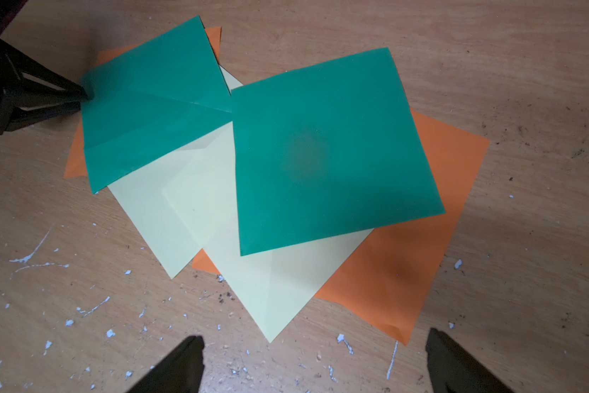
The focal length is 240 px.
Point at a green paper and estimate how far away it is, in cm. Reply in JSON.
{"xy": [332, 169], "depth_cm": 23.7}
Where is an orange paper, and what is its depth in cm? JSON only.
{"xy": [75, 169], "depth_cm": 28.9}
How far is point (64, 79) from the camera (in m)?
0.270
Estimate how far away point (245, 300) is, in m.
0.213
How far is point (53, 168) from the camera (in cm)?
29.5
